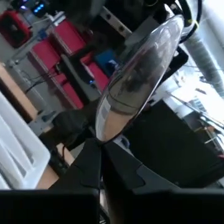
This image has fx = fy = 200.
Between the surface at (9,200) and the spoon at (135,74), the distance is 72 millimeters.
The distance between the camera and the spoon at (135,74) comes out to 91 millimeters.
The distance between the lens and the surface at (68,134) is 587 millimeters.
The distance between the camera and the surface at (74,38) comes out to 2198 millimeters.
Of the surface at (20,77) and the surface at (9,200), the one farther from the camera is the surface at (20,77).
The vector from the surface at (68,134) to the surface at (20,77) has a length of 2022 millimeters.
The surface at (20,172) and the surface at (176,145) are 3662 millimeters apart.
